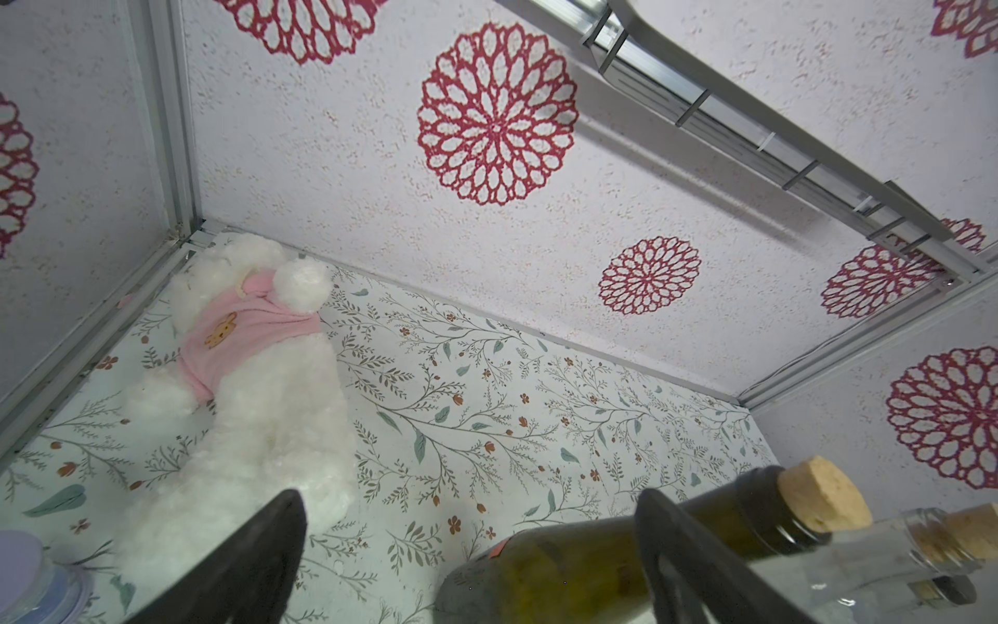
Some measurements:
To reach the bottle at (563, 573), the hand has to go right.
The white plush toy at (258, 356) lies to the gripper's left.
In the photo, the cork at (819, 492) is found to the right of the gripper.
From where the picture was taken, the bottle at (563, 573) is about 20.6 cm away.
The camera depth at the cork at (819, 492) is 12.0 cm.
